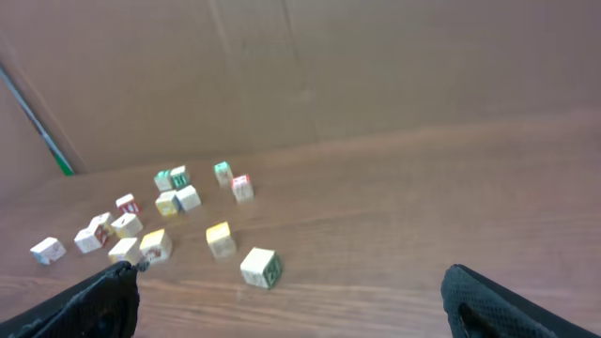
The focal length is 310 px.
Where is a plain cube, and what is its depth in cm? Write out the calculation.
Pixel: (155, 245)
Edges: (151, 232), (160, 261)
Size in pixels = sqrt((160 - 151)**2 + (261 - 232)**2) = 30 px
Real size ~ 4.2 cm
Distance from the camera = focal length * real size / size in pixels = 310 * 4.2 / 30 = 43.4 cm
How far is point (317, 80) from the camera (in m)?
0.59
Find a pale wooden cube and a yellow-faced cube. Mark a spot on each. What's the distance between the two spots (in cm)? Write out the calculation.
Pale wooden cube: pixel (49, 250), depth ~ 48.8 cm
Yellow-faced cube: pixel (220, 239), depth ~ 38.4 cm
Offset across the image ~ 30.8 cm
Depth offset = 48.8 - 38.4 = 10.4 cm
Straight-line distance = sqrt(offset across the image**2 + depth offset**2) = sqrt(30.8**2 + 10.4**2) = 32.5 cm
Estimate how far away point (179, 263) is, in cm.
40.7
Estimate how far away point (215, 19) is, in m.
0.58
